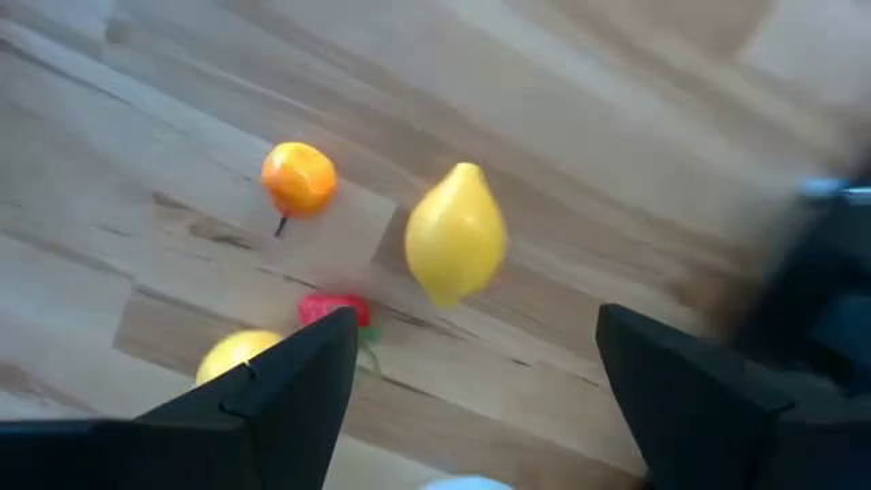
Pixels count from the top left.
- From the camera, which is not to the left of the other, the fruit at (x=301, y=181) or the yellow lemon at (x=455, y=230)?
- the yellow lemon
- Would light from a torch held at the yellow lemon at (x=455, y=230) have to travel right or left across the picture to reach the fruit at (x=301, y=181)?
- left
